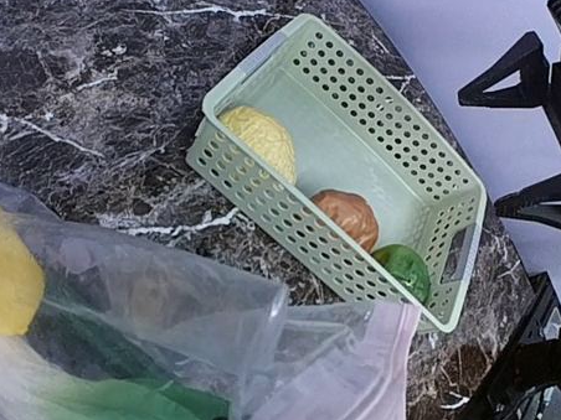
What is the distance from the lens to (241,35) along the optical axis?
18.91 inches

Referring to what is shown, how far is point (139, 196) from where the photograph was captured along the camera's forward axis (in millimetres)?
343

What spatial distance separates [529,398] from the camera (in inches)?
19.93

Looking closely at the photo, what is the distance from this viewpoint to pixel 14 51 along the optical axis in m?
0.326

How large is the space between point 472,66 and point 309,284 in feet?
1.615

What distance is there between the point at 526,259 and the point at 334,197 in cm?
52.2

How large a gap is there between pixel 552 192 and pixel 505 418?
1.327ft

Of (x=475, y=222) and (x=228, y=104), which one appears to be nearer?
(x=228, y=104)

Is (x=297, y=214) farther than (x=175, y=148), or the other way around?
(x=175, y=148)

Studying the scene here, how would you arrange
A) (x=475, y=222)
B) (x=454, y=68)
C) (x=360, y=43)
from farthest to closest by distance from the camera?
(x=454, y=68) > (x=360, y=43) > (x=475, y=222)

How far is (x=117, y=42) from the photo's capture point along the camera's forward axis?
1.272ft

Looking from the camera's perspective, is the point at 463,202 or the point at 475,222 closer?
the point at 475,222

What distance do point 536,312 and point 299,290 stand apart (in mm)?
465

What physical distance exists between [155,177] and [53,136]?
97 millimetres

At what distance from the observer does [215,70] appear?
43.8cm

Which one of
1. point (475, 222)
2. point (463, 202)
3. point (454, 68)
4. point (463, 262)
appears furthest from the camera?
point (454, 68)

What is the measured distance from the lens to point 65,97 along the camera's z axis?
339mm

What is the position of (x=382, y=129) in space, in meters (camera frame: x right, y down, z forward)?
(0.121, -0.093, 0.485)

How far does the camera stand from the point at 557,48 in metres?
0.526

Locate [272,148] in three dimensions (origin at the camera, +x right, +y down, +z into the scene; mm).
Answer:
(-6, -50, 344)

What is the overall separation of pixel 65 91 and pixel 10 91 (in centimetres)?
5.1

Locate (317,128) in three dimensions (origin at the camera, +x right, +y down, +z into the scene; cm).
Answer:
(4.2, -9.2, 47.6)

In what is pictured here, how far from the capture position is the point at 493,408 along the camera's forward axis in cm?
46.5
